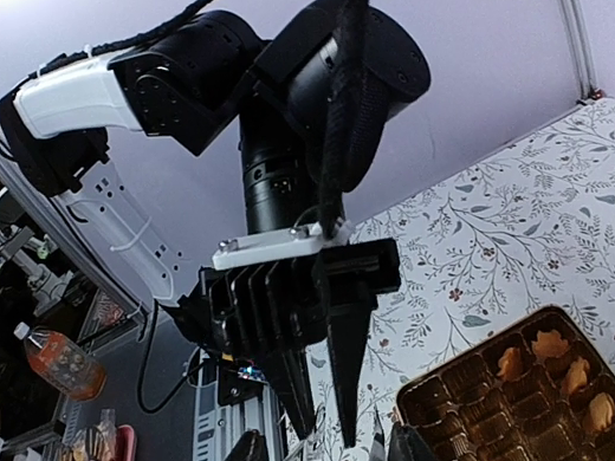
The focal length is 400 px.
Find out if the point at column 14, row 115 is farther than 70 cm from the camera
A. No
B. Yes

A

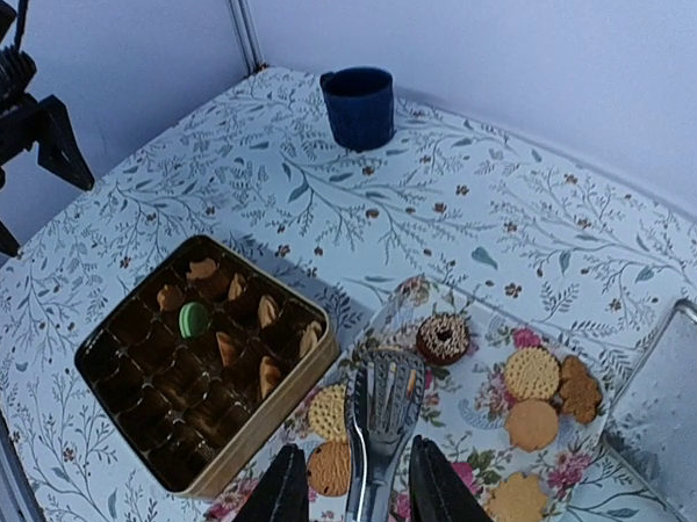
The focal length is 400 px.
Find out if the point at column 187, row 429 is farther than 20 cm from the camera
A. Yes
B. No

A

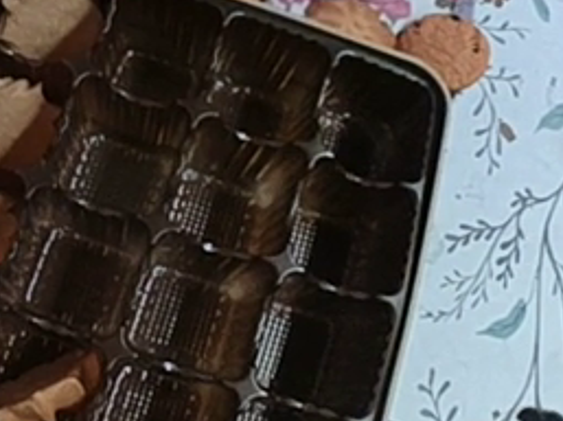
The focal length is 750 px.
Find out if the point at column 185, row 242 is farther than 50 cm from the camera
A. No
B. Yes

A

